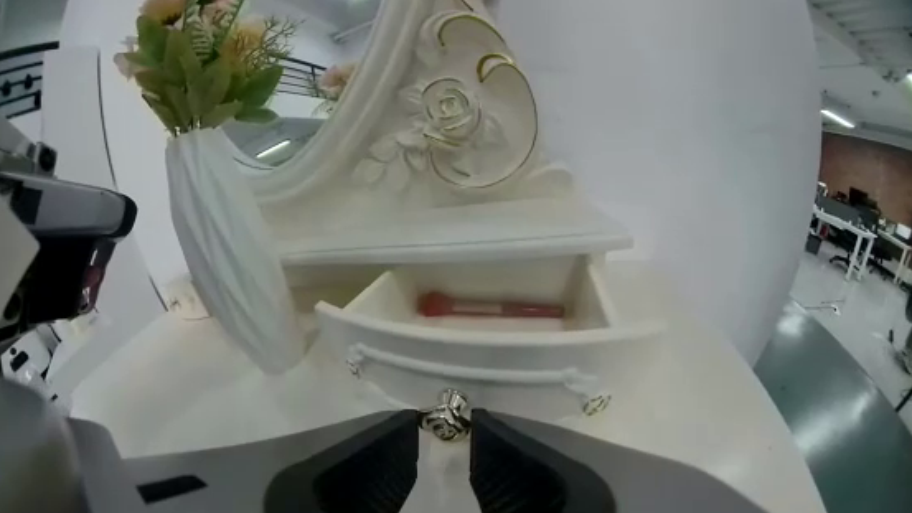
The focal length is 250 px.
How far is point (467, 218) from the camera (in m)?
0.212
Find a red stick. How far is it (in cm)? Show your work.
Position in the image: (492, 305)
Edge pixels: (418, 304), (559, 304)
Apparent size = 559 - 418 = 141 px
True size: about 11.6 cm
Distance from the camera = focal length * true size / apparent size = 250 * 11.6 / 141 = 20.6 cm
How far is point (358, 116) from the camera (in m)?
0.231
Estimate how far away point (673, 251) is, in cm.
23.5
